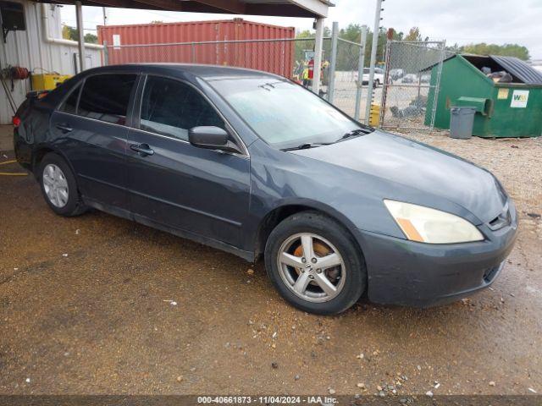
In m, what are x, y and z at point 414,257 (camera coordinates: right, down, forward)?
(0.81, 0.31, 2.51)

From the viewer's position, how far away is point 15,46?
10.1 m

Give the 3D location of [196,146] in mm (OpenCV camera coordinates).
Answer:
(-538, -409, 3232)

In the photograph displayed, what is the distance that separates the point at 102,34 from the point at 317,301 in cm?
1515

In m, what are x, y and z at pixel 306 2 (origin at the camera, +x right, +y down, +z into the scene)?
(0.57, -3.15, 6.99)

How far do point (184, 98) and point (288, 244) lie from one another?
1.44 meters

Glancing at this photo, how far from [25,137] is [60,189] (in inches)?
29.0

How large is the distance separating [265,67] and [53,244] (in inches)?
374

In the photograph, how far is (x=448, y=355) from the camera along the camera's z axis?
2.67 meters

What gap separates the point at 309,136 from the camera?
342 cm

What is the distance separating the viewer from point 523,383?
246cm

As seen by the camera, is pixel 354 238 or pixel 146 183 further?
pixel 146 183

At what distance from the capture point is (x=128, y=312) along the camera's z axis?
2.98 meters

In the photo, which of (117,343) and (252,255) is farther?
(252,255)

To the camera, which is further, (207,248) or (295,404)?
(207,248)

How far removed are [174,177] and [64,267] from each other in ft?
3.88

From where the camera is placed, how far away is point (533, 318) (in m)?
3.08

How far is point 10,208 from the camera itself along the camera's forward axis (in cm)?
488

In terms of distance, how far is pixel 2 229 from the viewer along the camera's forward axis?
4293mm

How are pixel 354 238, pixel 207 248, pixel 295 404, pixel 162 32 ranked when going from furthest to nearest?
pixel 162 32
pixel 207 248
pixel 354 238
pixel 295 404

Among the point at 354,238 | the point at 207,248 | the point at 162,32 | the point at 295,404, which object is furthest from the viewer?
the point at 162,32

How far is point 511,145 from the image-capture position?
10.3 meters

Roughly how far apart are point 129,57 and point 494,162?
10.7 m
